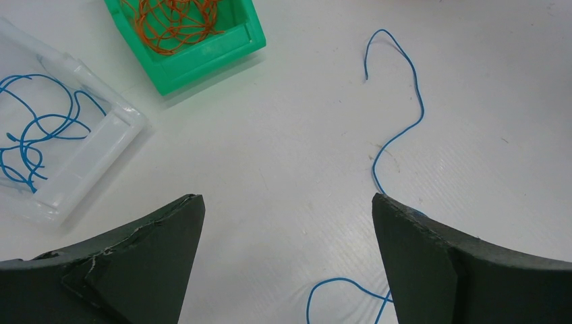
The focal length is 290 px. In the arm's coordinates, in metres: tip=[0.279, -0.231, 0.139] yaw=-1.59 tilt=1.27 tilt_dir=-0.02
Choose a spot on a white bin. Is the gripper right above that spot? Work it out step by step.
White bin: pixel (78, 158)
Going straight down, the gripper lands at: (287, 237)
Gap right in the image ≈ -0.176 m
Gap up in the image ≈ 0.057 m
Image right, in the arm's axes = (cos(yaw), sin(yaw)) = (cos(-1.59), sin(-1.59)) = (-0.019, -1.000)
Image up, in the arm's axes = (-sin(yaw), cos(yaw)) = (1.000, -0.019)
Move = gap right * image right + gap up * image up = -0.176 * (-0.019, -1.000) + 0.057 * (1.000, -0.019) = (0.060, 0.175) m
Target = tip + move = (0.279, -0.231) + (0.060, 0.175) = (0.339, -0.056) m
Length of the move = sqrt(0.060^2 + 0.175^2) = 0.185 m
Lined up (within 0.02 m)? 0.185 >= 0.02, so no
